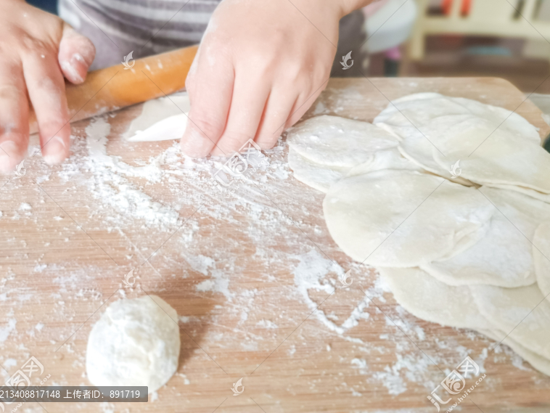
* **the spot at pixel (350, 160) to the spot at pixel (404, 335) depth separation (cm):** 7.3
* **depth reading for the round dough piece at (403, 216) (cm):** 29.0
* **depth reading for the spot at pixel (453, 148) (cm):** 32.7
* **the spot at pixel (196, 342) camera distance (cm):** 25.1
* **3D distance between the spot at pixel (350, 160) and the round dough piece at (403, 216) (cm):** 5.3
